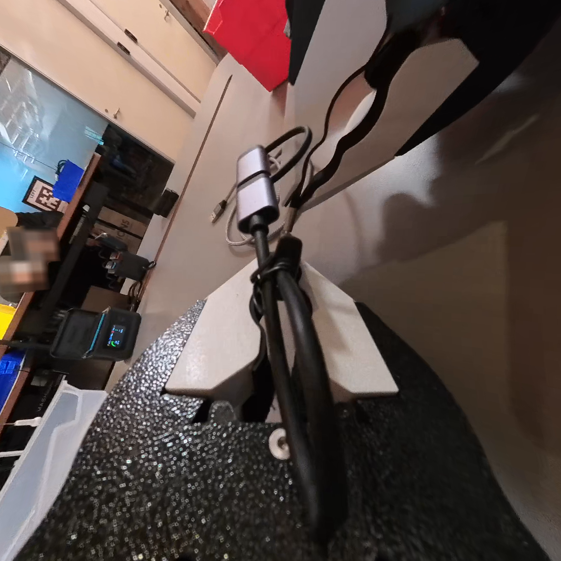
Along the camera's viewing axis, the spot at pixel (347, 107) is 217mm out.
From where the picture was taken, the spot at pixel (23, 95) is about 2656mm away.
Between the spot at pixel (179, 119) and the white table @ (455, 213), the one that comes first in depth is the white table @ (455, 213).
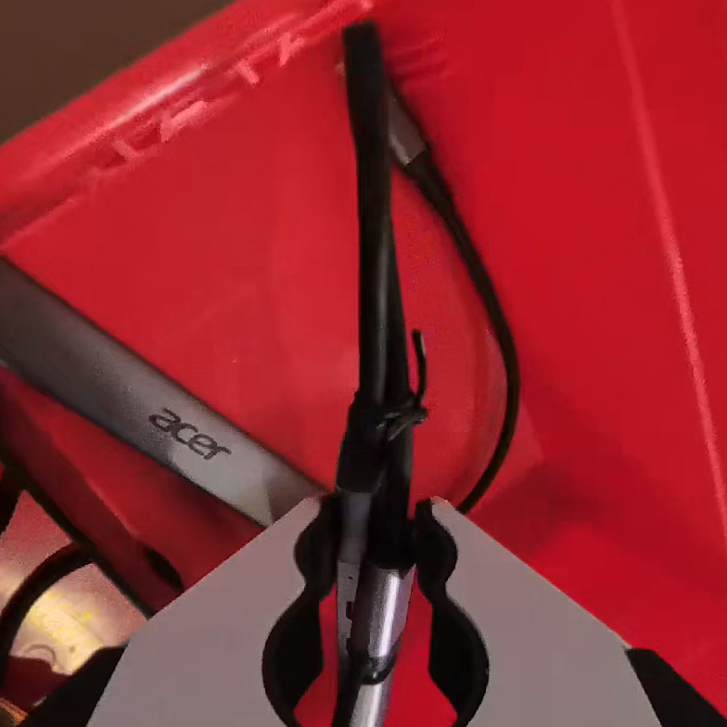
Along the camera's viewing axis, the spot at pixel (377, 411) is 125mm out.
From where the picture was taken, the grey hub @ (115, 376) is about 197mm away.
